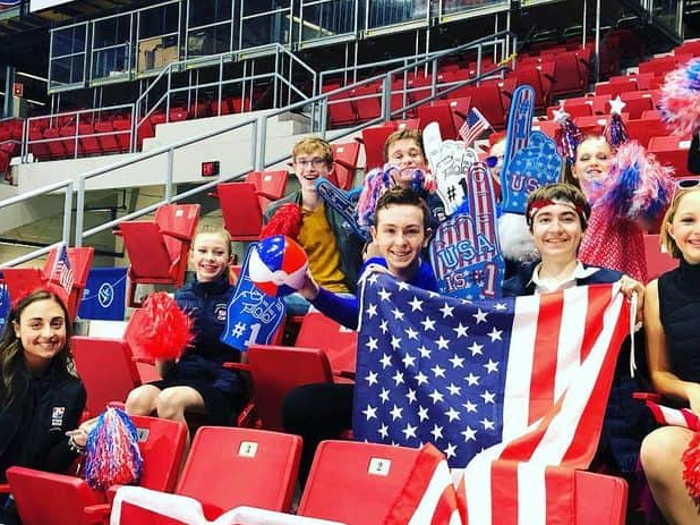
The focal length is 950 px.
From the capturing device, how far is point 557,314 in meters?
2.38

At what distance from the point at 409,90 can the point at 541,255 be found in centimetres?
694

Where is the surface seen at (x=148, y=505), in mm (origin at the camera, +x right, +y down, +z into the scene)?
(-501, 605, 2357)

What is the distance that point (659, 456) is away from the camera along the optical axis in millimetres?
2074

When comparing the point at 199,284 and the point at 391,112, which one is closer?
the point at 199,284

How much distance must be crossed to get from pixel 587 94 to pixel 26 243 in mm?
8547

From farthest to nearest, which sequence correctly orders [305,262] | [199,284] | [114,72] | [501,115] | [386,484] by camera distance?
1. [114,72]
2. [501,115]
3. [199,284]
4. [305,262]
5. [386,484]

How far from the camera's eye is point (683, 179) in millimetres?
3185

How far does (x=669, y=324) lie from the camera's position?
2347 mm

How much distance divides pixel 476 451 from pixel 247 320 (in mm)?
1093

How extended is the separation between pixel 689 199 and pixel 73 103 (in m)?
15.6

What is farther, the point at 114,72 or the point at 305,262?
the point at 114,72

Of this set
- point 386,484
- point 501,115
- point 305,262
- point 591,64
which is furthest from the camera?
point 591,64

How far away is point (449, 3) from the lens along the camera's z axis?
11393mm

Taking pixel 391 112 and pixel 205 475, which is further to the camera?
pixel 391 112

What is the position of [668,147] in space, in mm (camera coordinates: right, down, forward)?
(1624, -580, 4856)

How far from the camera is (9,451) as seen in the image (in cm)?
289

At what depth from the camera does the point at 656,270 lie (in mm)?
3412

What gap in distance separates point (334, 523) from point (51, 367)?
1.34 m

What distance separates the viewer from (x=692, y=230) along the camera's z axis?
2.30 m

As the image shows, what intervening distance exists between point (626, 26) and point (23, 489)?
9.84 metres

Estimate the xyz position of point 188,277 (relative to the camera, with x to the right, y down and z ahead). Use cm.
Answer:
(-95, 9, 567)

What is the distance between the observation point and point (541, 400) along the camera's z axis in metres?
2.37
